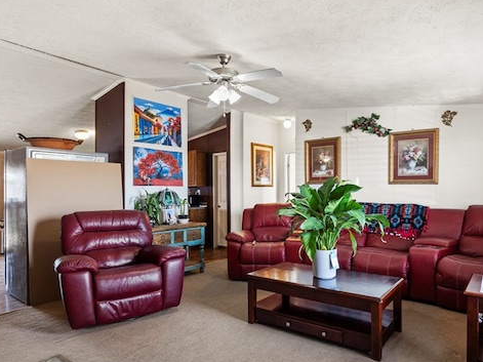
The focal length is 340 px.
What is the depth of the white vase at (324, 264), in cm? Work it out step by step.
Endpoints: (325, 250), (325, 280)
Actual span ~ 25.2 cm
Apparent span = 280 - 250 = 30 px
Distance from the camera = focal length * actual span / apparent span = 340 * 25.2 / 30 = 285.6 cm
